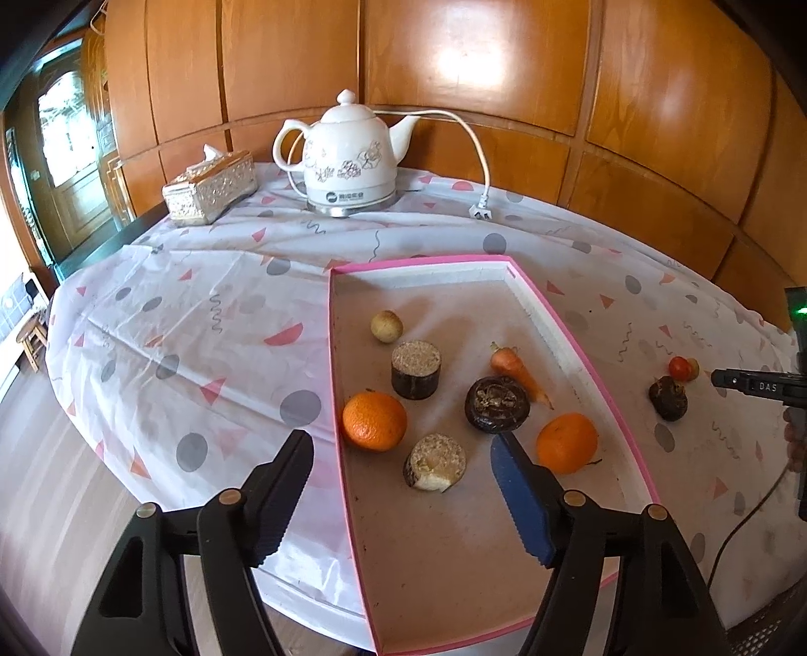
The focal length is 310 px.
1 inch wide hole, the small orange at [373, 418] pass or not
No.
Can you measure the pink-rimmed box at [447, 575] to the small orange at [373, 418]? (Unit: inches)
The pink-rimmed box at [447, 575] and the small orange at [373, 418] sit about 4.0 inches from each other.
Distance of the pink-rimmed box at [447, 575] from the lens? (Unit: inches)
The pink-rimmed box at [447, 575] sits 5.5 inches from the camera.
Could you estimate how far the white kettle at [351, 153] is from the camera? (Unit: inches)
Looking through the camera, the white kettle at [351, 153] is about 14.4 inches away.
